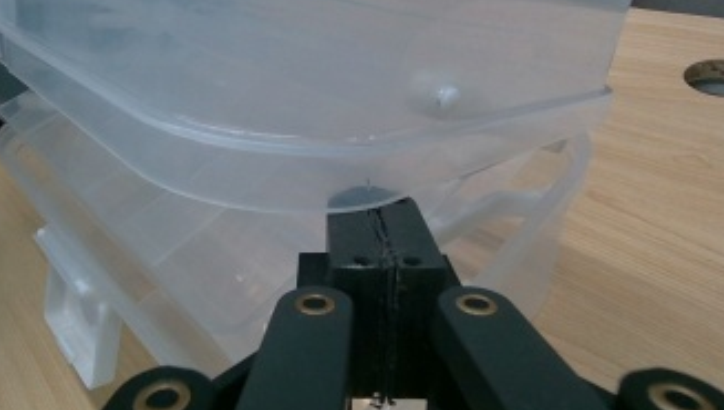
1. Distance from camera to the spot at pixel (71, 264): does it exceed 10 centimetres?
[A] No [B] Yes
[B]
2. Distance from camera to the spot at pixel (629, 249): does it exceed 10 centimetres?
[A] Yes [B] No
[A]
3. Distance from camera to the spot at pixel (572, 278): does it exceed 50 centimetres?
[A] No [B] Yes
[A]
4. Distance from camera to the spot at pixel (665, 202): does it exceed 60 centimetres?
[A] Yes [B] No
[B]
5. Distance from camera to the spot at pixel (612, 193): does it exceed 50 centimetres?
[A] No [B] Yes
[A]
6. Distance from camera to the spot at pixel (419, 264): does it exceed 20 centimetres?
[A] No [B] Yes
[A]
